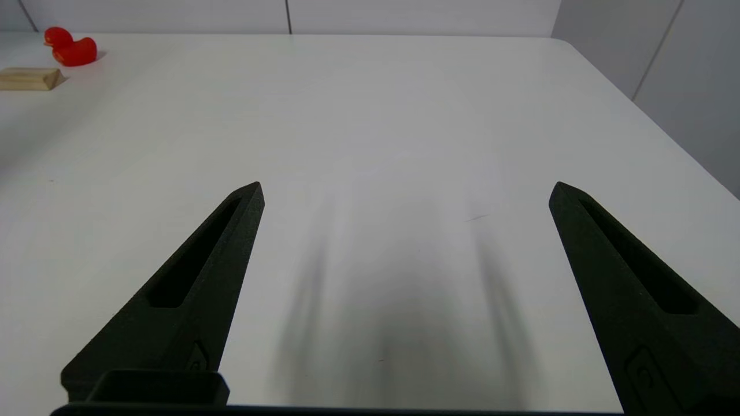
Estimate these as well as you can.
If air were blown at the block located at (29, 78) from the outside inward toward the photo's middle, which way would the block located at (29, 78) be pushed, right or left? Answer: right
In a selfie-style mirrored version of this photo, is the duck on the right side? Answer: yes
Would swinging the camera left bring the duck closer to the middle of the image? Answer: yes
